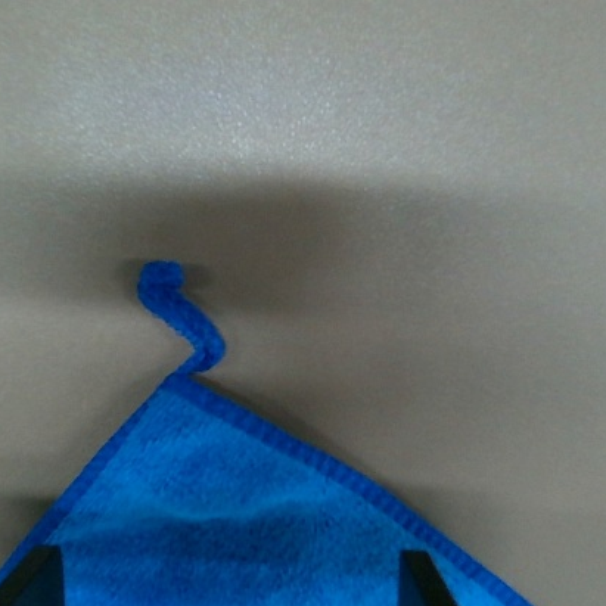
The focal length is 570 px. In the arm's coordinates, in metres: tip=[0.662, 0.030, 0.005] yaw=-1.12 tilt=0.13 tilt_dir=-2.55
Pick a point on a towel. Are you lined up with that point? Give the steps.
Towel: at (232, 552)
Spot straight below the gripper: (236, 559)
Offset right in the image ~ -0.001 m
Offset up in the image ~ 0.002 m
Image right, in the arm's axes = (cos(yaw), sin(yaw)) = (cos(-1.12), sin(-1.12)) = (0.436, -0.900)
Image up, in the arm's axes = (-sin(yaw), cos(yaw)) = (0.900, 0.436)
Move = offset right * image right + offset up * image up = -0.001 * (0.436, -0.900) + 0.002 * (0.900, 0.436) = (0.001, 0.002) m
Goal = tip + move = (0.662, 0.030) + (0.001, 0.002) = (0.663, 0.032) m
Distance to move = sqrt(0.001**2 + 0.002**2) = 0.002 m
Lined up (within 0.02 m)? 0.002 < 0.02, so yes
